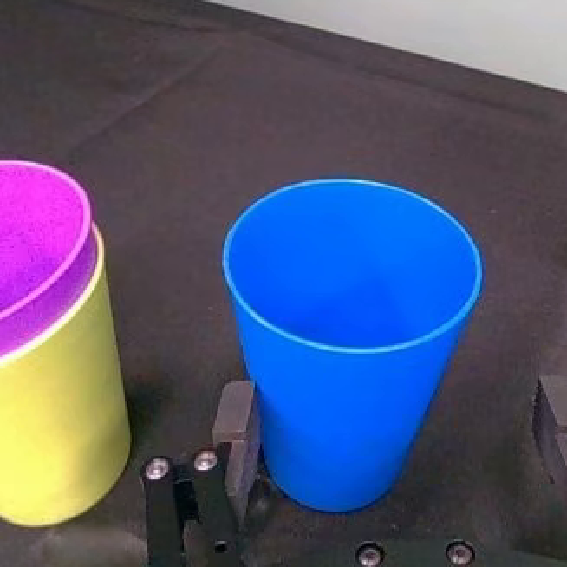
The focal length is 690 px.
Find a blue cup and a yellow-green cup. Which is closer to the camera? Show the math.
Blue cup: at (352, 274), depth ~ 21.2 cm
Yellow-green cup: at (28, 429), depth ~ 16.2 cm
Compare the depths: 16.2 < 21.2
Answer: yellow-green cup
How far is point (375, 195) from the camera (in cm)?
19.8
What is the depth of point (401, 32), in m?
0.743
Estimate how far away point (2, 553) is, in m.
0.192
